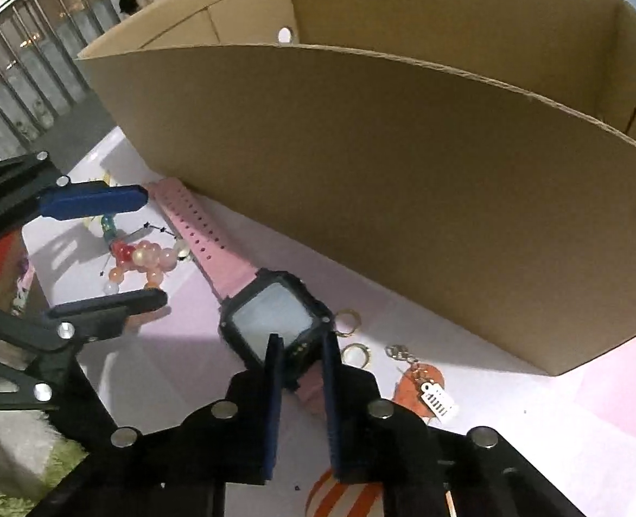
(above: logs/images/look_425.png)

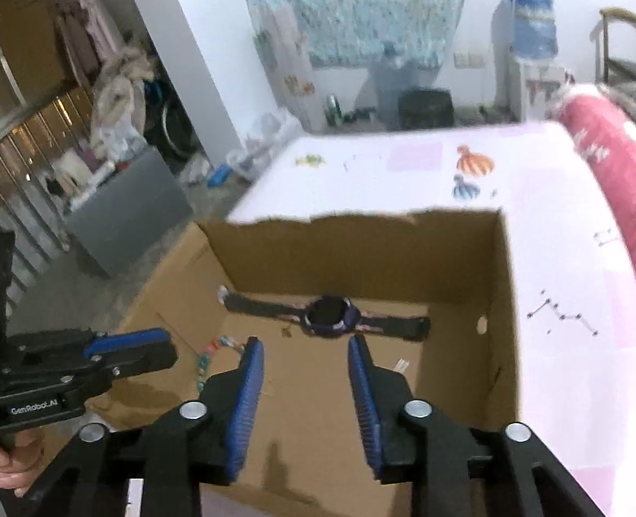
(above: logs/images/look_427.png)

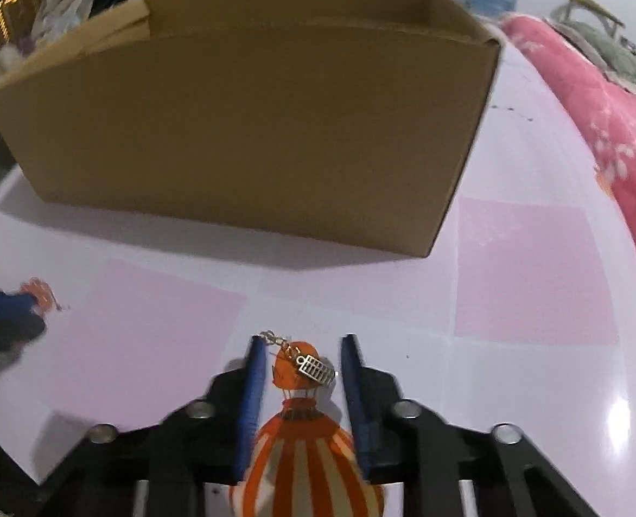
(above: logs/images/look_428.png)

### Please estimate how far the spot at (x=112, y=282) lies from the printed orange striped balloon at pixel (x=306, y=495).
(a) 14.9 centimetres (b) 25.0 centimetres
a

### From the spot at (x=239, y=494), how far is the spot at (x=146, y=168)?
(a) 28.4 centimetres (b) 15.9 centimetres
b

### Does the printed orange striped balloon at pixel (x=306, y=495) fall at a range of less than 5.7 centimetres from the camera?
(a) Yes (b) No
b

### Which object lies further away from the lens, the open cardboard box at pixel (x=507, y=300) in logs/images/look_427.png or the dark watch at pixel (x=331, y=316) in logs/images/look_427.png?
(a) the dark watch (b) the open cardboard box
a

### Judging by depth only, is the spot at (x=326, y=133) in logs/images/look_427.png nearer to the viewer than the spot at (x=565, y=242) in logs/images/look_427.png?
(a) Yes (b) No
b

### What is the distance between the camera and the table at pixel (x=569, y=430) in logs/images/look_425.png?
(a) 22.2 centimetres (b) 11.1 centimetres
b

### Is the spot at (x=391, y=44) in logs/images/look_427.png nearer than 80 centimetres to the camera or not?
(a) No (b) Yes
a

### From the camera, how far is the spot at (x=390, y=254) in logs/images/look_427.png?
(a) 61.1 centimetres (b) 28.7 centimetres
b

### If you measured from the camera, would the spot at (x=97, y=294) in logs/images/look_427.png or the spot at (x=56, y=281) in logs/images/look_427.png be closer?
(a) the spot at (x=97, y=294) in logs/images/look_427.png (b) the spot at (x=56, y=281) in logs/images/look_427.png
a

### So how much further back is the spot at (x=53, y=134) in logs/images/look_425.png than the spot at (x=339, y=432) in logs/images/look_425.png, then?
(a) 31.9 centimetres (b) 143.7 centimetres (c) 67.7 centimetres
b

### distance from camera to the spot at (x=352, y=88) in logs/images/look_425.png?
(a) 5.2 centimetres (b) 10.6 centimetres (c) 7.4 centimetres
c

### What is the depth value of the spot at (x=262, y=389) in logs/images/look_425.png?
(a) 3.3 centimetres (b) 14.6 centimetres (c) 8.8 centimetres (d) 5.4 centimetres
c

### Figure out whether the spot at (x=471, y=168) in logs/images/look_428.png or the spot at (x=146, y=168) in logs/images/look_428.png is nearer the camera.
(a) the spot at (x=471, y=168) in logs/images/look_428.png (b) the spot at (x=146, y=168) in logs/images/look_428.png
b

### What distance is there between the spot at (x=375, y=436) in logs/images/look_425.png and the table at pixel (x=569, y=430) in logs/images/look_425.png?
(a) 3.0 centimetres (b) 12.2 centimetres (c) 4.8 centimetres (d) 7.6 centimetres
b

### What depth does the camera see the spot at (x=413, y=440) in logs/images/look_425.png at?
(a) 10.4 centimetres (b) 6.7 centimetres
b

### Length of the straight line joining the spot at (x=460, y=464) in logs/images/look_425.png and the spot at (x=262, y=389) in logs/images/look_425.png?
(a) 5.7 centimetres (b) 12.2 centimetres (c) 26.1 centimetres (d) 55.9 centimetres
a

